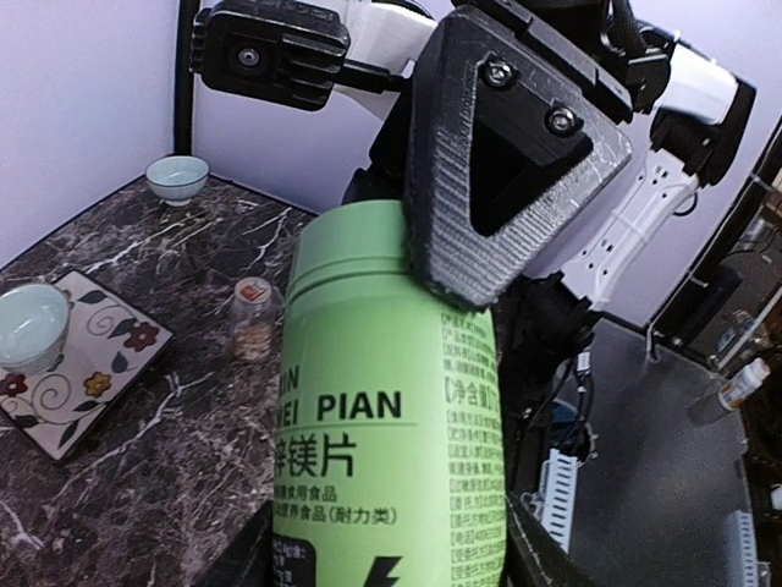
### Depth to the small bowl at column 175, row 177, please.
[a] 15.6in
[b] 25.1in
[b] 25.1in

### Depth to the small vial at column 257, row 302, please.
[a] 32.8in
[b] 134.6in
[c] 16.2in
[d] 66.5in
[c] 16.2in

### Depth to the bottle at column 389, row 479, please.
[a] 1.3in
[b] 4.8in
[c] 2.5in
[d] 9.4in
[c] 2.5in

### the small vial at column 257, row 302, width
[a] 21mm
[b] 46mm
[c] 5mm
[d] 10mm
[b] 46mm

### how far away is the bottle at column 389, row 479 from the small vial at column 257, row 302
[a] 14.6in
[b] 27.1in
[a] 14.6in

